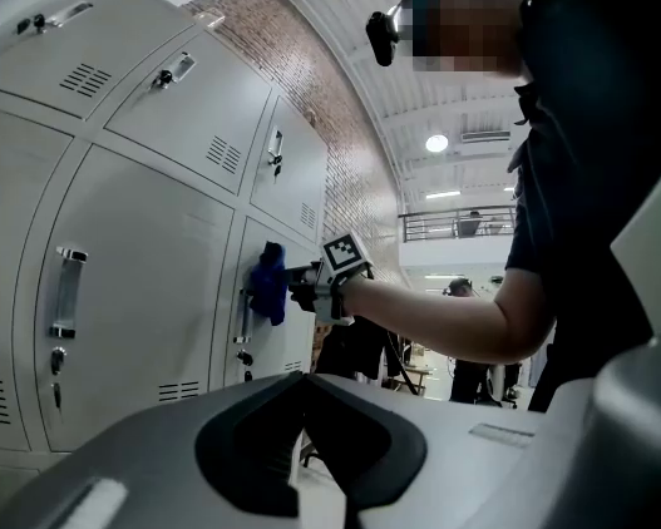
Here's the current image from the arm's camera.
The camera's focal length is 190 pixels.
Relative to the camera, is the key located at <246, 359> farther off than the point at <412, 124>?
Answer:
No.
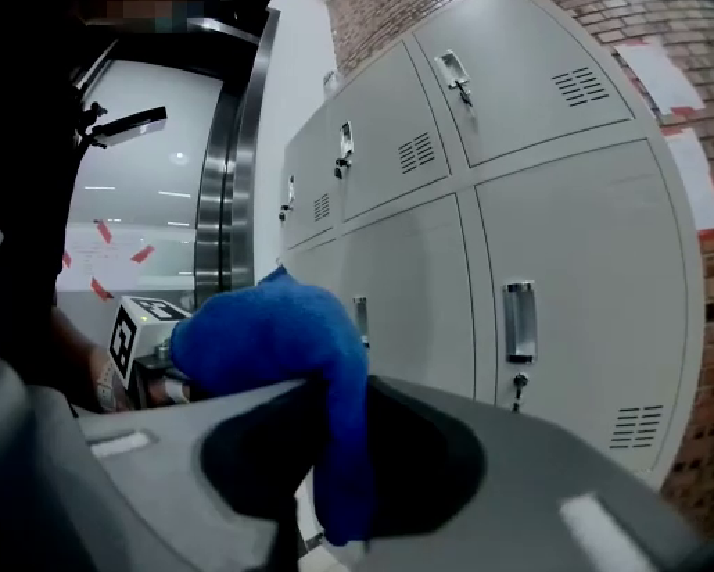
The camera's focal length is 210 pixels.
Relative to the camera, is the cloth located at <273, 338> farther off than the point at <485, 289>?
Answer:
No.
